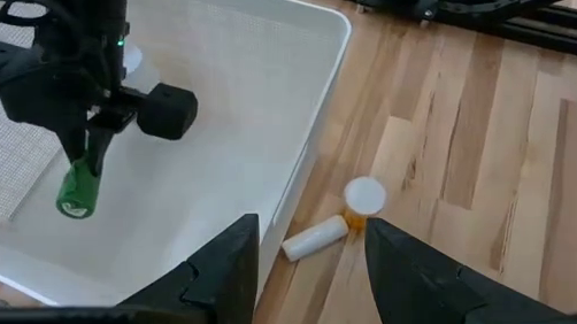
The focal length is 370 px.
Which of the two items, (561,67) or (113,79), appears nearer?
(113,79)

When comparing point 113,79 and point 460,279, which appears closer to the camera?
point 460,279

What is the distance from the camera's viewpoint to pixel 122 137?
52.5 centimetres

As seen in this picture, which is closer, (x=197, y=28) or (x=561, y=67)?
(x=197, y=28)

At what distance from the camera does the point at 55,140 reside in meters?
0.501

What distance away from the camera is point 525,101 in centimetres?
53.7

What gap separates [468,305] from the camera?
0.059 metres

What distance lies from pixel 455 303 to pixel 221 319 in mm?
39

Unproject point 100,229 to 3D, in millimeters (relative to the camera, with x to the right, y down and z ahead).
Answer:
(-238, 85, 465)

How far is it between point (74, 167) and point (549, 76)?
2.103 ft

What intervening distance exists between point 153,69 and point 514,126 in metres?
0.485

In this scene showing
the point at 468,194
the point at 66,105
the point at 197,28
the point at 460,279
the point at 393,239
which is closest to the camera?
the point at 460,279

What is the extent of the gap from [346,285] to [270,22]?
0.297 metres

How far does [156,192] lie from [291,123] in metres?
0.198

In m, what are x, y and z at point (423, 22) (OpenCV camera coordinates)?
(0.218, -0.225, 0.607)

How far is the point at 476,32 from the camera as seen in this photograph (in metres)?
0.600

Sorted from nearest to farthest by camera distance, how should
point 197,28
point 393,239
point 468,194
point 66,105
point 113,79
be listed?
point 393,239
point 66,105
point 113,79
point 197,28
point 468,194

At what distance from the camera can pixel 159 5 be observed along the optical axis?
1.307 feet

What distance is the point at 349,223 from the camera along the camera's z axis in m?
0.442

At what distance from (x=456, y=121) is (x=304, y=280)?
12.12 inches

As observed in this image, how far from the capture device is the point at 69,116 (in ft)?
0.919

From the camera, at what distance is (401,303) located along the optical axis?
80 millimetres

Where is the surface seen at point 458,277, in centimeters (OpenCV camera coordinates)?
(3.2, 2.2, 6.9)
